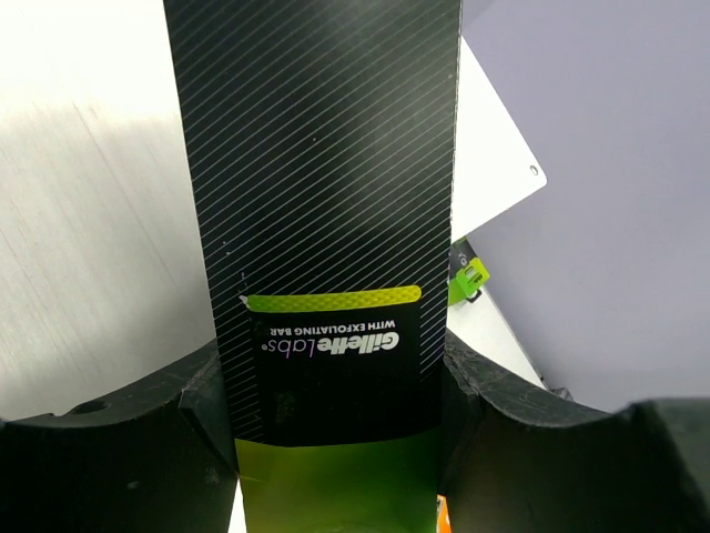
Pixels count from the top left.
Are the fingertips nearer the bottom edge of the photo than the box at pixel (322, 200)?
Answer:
Yes.
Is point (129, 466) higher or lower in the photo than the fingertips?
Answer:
In the photo, point (129, 466) appears lower than the fingertips.
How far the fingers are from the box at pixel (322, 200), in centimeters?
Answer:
6.7 centimeters, roughly.
